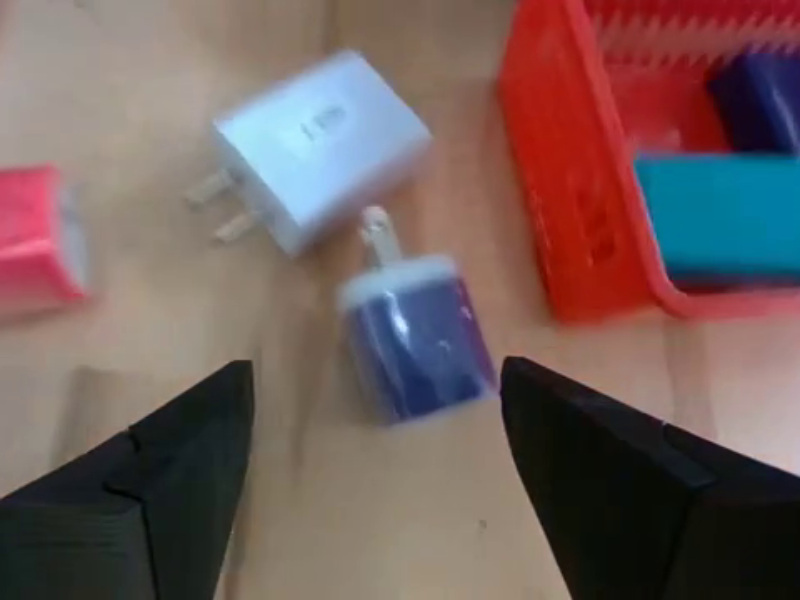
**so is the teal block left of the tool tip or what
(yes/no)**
no

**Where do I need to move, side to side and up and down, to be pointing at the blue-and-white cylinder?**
Aiming the tool tip at the blue-and-white cylinder without moving forward requires 0.7 cm to the right and 0.4 cm up.

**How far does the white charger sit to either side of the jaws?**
Laterally, the white charger lies away from the gripper tips by 1.6 cm to the left.

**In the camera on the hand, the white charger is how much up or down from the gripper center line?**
The TCP, moving up or down in the tool frame to center on the white charger, needs to go 4.2 cm up.

